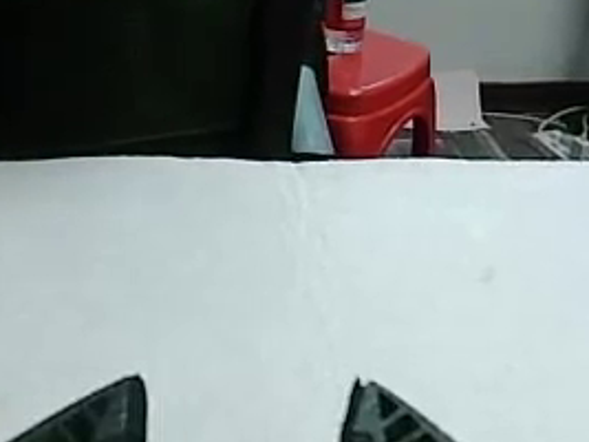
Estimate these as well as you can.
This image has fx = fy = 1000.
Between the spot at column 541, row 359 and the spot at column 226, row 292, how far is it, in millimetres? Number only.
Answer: 114
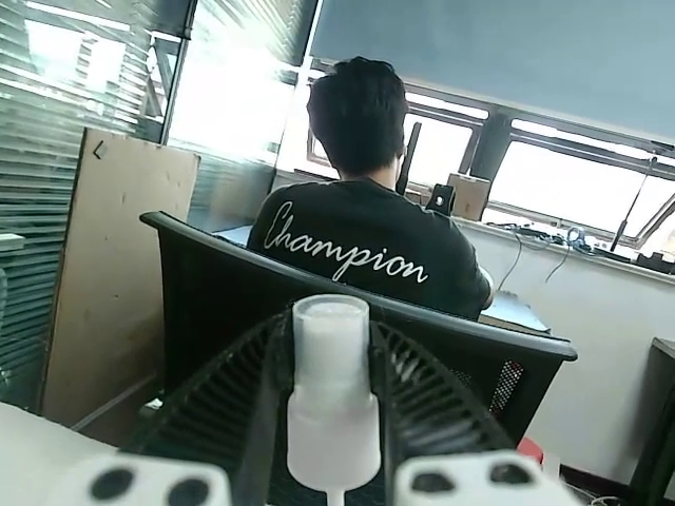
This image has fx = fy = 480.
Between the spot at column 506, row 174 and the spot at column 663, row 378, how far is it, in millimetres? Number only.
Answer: 1003
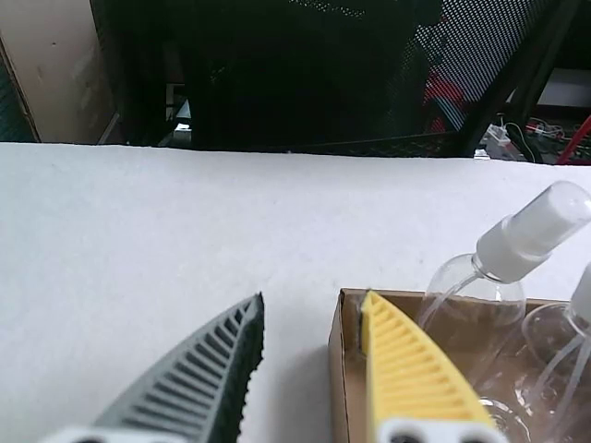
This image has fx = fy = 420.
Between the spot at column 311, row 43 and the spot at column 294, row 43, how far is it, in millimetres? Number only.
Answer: 21
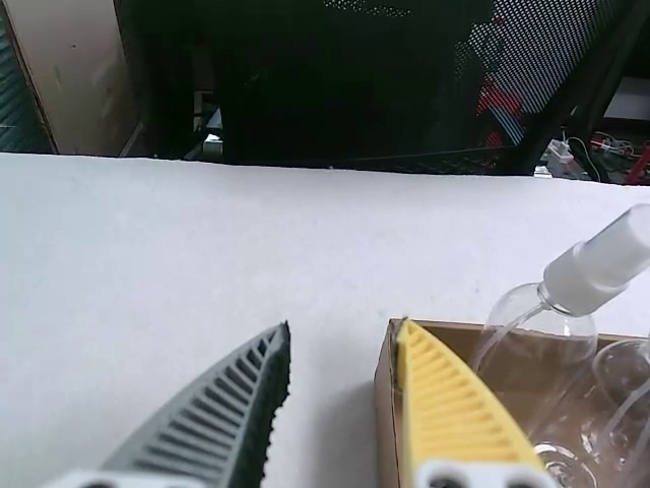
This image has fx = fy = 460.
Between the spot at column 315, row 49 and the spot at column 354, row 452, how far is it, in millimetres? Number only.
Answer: 420
